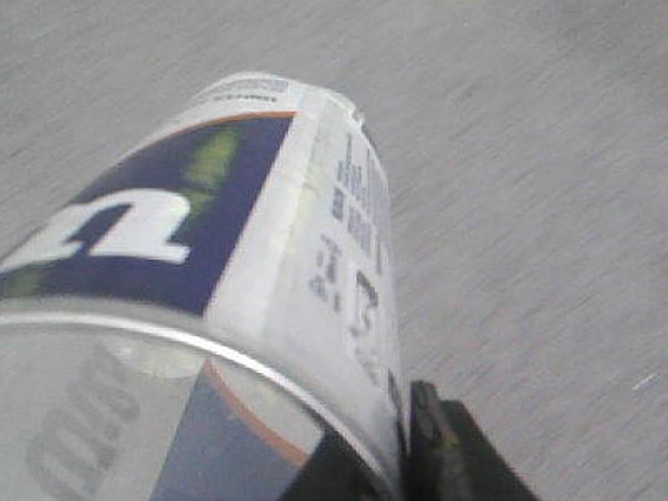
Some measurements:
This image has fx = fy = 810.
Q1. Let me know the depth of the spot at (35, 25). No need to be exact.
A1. I'd estimate 44 cm.

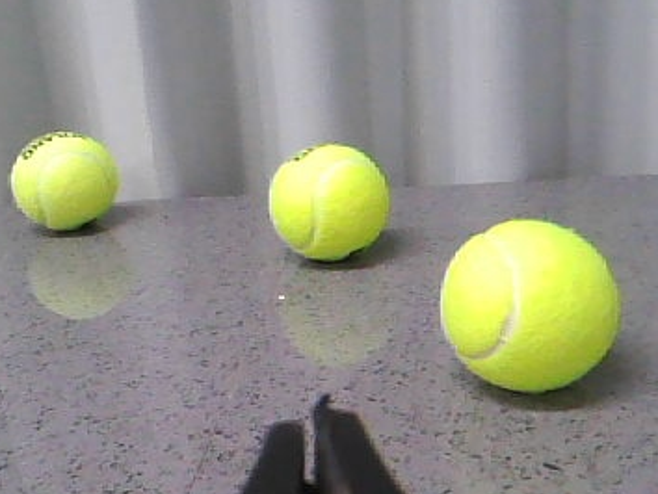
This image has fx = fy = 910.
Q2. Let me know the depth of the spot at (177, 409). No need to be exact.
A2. I'd estimate 37 cm.

